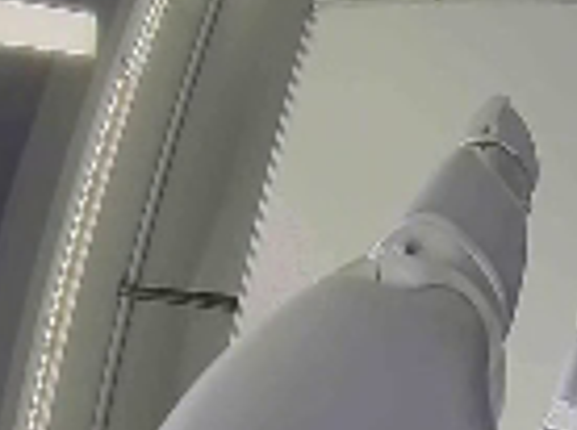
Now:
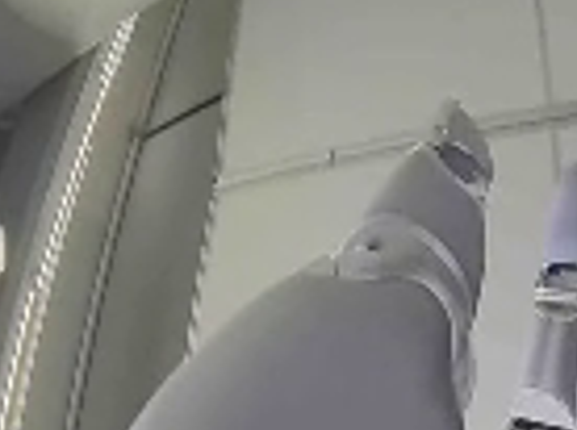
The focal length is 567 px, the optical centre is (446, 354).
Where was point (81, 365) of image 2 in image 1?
[164, 155]
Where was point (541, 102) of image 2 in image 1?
out of view
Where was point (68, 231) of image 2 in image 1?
[162, 22]
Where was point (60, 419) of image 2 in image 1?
[139, 206]
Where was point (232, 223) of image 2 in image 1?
[332, 36]
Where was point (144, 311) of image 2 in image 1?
[232, 109]
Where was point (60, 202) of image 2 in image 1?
out of view
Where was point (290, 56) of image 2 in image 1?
out of view
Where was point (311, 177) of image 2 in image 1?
[419, 3]
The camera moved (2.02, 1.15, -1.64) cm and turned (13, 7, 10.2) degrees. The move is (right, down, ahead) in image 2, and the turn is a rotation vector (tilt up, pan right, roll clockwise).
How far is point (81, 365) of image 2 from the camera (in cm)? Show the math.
Same point in image 1: (164, 155)
Lens distortion: too large to triangulate
Depth by eye ≈ 163.3 cm
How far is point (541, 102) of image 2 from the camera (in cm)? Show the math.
Same point in image 1: out of view, so can't triangulate
Depth by eye ≈ 105.2 cm
